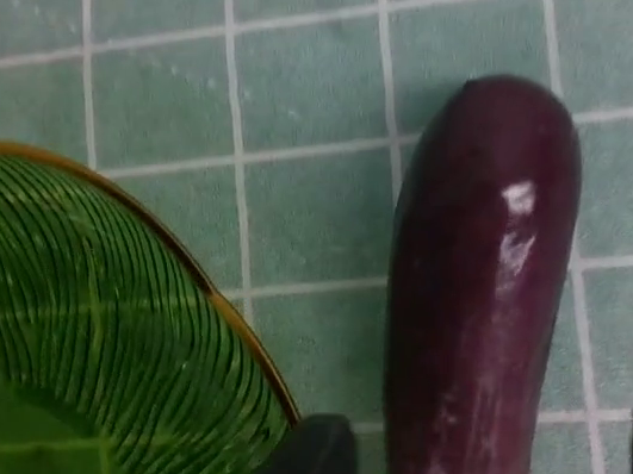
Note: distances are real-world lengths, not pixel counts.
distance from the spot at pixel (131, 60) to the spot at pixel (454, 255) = 13.4 cm.
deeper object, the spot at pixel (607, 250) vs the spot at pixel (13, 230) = The spot at pixel (13, 230).
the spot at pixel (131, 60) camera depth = 32.5 cm.
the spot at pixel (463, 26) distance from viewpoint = 28.9 cm.
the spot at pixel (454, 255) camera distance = 23.8 cm.
